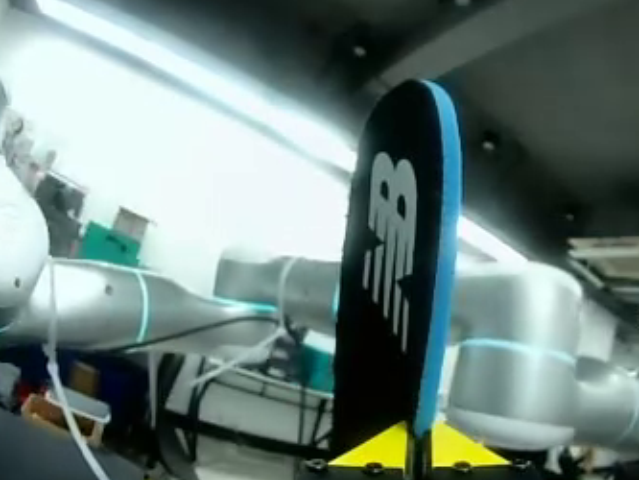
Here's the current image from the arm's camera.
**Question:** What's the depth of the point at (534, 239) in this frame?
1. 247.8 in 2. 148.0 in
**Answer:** 2

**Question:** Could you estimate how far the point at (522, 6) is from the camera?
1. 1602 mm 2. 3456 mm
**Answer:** 1

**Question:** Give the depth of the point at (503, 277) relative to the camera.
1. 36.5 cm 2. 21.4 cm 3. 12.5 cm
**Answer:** 1

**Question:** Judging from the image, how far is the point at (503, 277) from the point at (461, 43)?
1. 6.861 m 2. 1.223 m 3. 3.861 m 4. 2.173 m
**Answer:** 4

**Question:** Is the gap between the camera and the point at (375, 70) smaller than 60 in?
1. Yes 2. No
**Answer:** 2

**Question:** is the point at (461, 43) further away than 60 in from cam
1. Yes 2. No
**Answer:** 1

